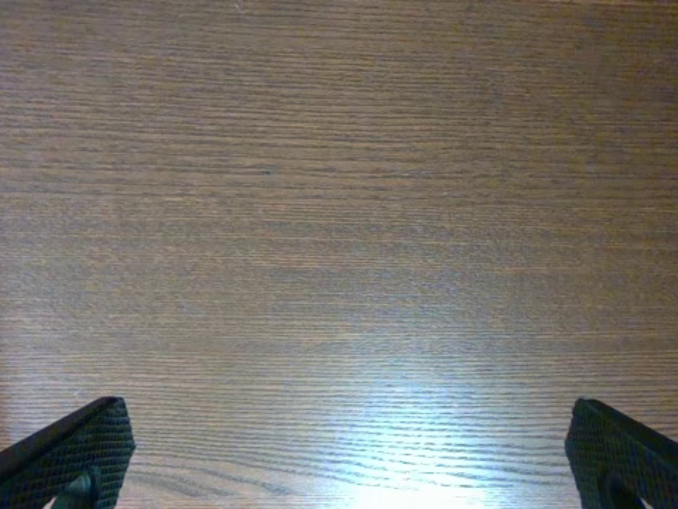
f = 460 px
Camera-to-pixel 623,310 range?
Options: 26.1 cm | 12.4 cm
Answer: 26.1 cm
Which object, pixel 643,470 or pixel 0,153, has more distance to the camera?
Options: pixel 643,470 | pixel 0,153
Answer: pixel 0,153
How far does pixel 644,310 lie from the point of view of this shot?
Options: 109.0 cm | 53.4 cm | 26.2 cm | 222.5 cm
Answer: 26.2 cm
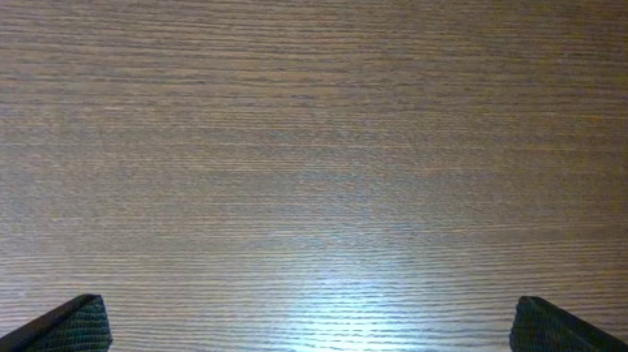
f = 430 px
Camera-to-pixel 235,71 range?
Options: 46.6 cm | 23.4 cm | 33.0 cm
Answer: 23.4 cm
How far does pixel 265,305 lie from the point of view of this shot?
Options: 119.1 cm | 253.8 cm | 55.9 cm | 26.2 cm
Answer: 26.2 cm
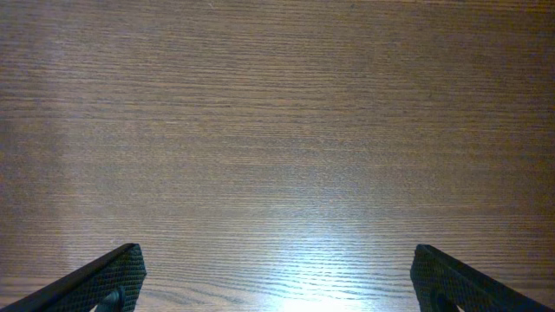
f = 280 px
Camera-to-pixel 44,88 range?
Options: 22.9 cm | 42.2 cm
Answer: 22.9 cm
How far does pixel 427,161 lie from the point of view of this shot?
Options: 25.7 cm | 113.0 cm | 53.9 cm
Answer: 25.7 cm
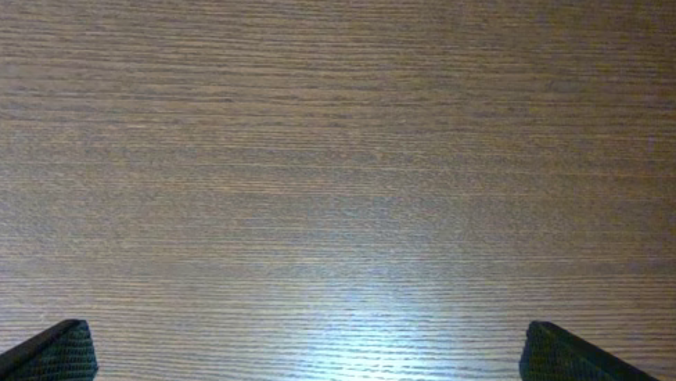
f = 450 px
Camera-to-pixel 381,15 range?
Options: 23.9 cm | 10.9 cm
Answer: 23.9 cm
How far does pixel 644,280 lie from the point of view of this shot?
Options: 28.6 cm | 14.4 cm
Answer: 28.6 cm
